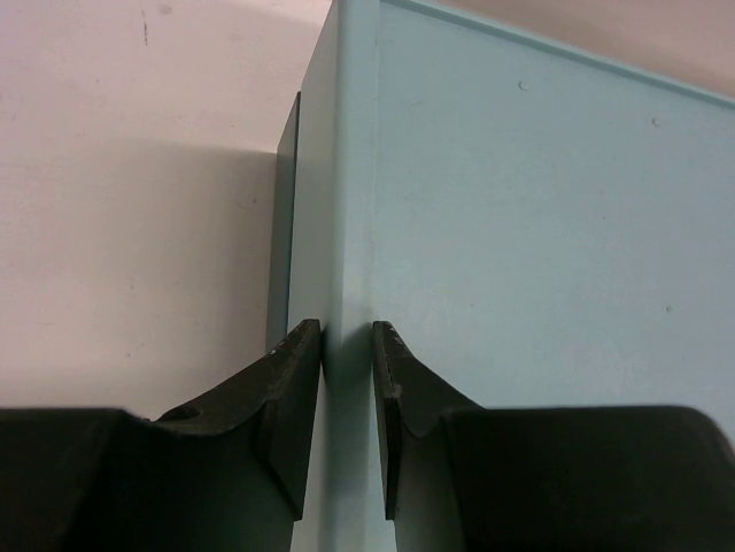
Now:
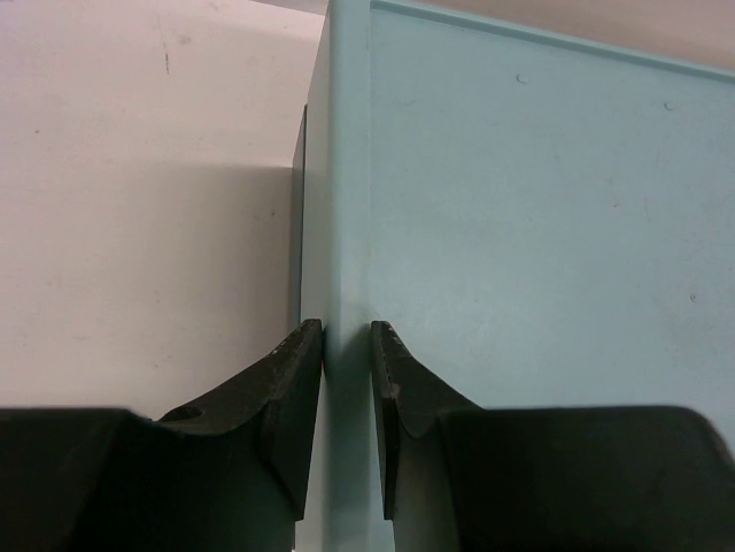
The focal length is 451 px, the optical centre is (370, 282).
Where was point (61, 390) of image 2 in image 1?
[24, 378]
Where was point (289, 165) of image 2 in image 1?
[274, 150]
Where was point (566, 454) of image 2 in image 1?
on the gripper
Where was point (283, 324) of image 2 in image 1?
[263, 315]
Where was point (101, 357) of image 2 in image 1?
[69, 344]
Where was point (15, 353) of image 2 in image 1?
out of view
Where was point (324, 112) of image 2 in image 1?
[327, 107]
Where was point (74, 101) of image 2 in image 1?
[41, 67]
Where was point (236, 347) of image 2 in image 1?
[213, 337]
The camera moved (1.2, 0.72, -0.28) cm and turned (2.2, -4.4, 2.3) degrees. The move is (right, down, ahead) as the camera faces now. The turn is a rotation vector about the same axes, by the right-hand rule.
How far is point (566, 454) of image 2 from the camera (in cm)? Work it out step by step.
Same point in image 1: it moves with the camera, so can't triangulate
Depth by eye: about 3.2 cm
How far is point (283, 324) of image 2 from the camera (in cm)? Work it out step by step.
Same point in image 1: (263, 315)
Lens distortion: small
With the camera's turn undone = (263, 315) rotated by (-2.2, 4.4, -2.3) degrees = (300, 335)
Shift in x = 300 - 283 = 17 px
Pixels from centre = 300 - 370 = -70 px
Depth = (focal length * move right - pixels from centre * move ahead) / shift = (451 * 1.2 - (-70) * (-0.28)) / 17 = (541.2 - 19.6) / 17 = 521.6 / 17 = 30.7 cm
